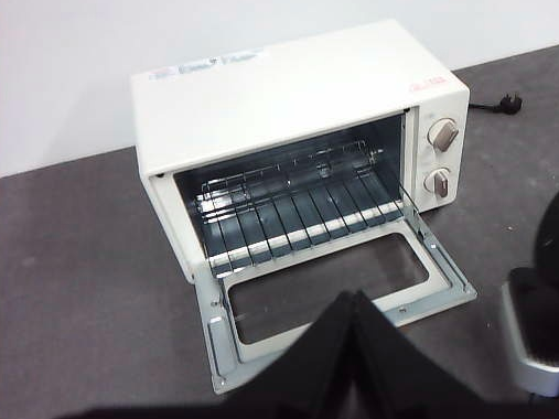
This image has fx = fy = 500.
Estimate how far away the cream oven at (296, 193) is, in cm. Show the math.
Physical size ≈ 35.6 cm
Edge pixels: (168, 238), (464, 136)
Size in pixels = √((464 − 168)² + (238 − 136)²) = 313 px
Distance = focal length × physical size ÷ size in pixels = 500 × 35.6 ÷ 313 = 56.9 cm
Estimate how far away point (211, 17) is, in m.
0.77
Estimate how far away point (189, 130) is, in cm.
52.3
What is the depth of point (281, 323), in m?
0.59
